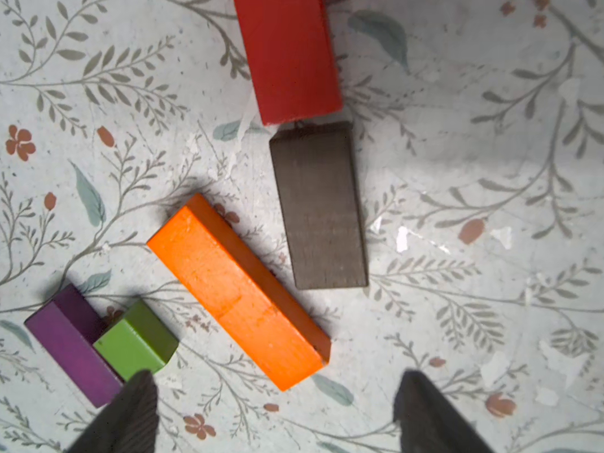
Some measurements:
Input: Depth reading at the green cube? Give it in inches. Format: JSON
Output: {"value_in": 7.3}
Input: ok so the dark brown block seen at x=312, y=151 or the long orange block seen at x=199, y=248, which is the big one
Format: JSON
Output: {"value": "long orange block"}
Input: How wide is the green cube where the fingers would close on it? Give it in inches. Format: JSON
Output: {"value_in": 1.3}
Input: Is the dark brown block seen at x=312, y=151's width under 3 in? Format: JSON
Output: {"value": true}
Input: The long orange block seen at x=199, y=248 less wide than 2.9 in? Format: JSON
Output: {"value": true}
Input: nearer the camera? the long orange block seen at x=199, y=248 or the dark brown block seen at x=312, y=151
Format: JSON
Output: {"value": "dark brown block"}
